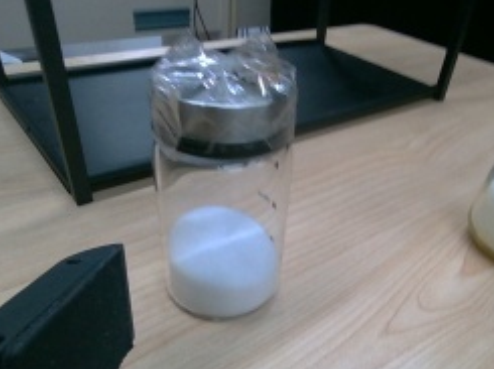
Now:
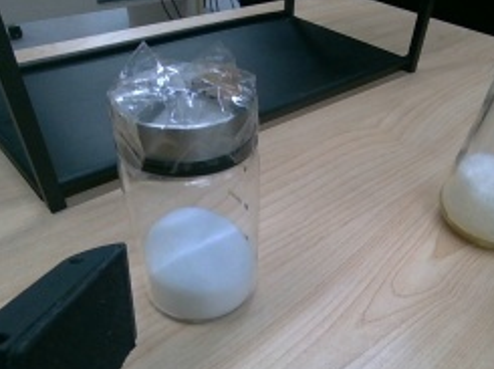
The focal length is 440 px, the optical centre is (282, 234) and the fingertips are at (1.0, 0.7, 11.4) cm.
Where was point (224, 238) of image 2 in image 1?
[250, 237]
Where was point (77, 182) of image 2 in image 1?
[106, 177]
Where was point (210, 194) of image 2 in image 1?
[241, 185]
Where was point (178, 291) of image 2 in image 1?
[199, 285]
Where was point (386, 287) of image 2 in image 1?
[411, 300]
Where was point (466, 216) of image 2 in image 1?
out of view
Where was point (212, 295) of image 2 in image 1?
[233, 292]
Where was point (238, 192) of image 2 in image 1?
[268, 191]
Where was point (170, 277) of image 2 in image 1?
[192, 269]
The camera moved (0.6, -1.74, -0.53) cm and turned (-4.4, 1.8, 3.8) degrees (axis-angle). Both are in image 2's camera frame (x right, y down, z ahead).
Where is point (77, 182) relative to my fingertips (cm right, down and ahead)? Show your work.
Match in image 1: (106, 177)
Lens distortion: small
Without the rotation = (106, 177) rotated by (4.4, -1.8, -3.8) degrees = (83, 154)
Disparity in y = 154 - 182 = -28 px
Pixels from centre = 154 - 234 = -80 px
Depth = (focal length * move down - pixels from centre * move ahead) / disparity = (440 * (-1.74) - (-80) * (-0.53)) / (-28) = (-765.6 - 42.4) / (-28) = -808 / (-28) = 28.9 cm
Right of the camera ≈ -13.6 cm
Down from the camera ≈ -3.5 cm
From the fingertips = (right, down, depth) - fingertips = (-13.6, -3.5, 28.9) - (1.0, 0.7, 11.4) = (-14.6, -4.2, 17.5) cm
If I closed now, would that point be between the fingertips? no
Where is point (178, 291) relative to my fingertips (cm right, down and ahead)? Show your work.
Match in image 1: (199, 285)
Lens distortion: small
Without the rotation = (199, 285) rotated by (4.4, -1.8, -3.8) degrees = (188, 257)
Disparity in y = 257 - 291 = -34 px
Pixels from centre = 257 - 234 = 23 px
Depth = (focal length * move down - pixels from centre * move ahead) / disparity = (440 * (-1.74) - 23 * (-0.53)) / (-34) = (-765.6 - (-12.19)) / (-34) = -753.41 / (-34) = 22.2 cm
Right of the camera = (x - centre x) * depth / focal length = (178 - 282) * 22.2 / 440 = -5.2 cm
Down from the camera = (y - centre y) * depth / focal length = (291 - 234) * 22.2 / 440 = 2.9 cm
From the fingertips = (right, down, depth) - fingertips = (-5.2, 2.9, 22.2) - (1.0, 0.7, 11.4) = (-6.2, 2.2, 10.8) cm
If I closed now, would that point be between the fingertips? no
